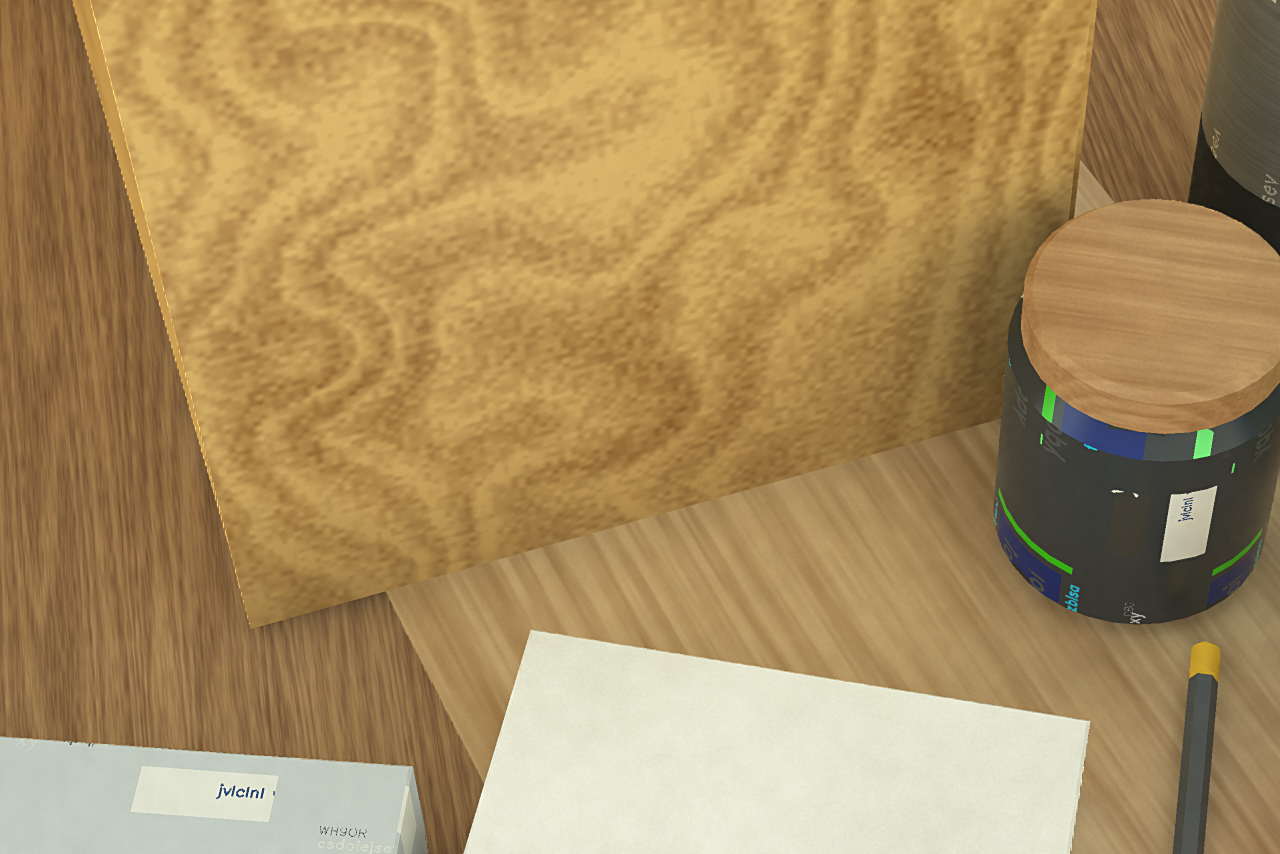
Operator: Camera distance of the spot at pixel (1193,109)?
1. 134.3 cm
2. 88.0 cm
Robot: 2.
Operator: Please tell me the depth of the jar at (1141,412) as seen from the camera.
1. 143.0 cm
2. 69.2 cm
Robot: 2.
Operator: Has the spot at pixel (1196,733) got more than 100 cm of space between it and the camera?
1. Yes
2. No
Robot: 2.
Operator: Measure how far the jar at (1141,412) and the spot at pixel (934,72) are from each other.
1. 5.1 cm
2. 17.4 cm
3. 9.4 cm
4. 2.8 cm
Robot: 3.
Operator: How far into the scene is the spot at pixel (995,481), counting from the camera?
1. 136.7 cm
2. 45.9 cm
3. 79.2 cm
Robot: 3.
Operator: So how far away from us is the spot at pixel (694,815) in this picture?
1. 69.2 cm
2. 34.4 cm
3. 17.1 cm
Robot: 1.
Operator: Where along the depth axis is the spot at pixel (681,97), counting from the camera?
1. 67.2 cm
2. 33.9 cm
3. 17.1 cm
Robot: 1.
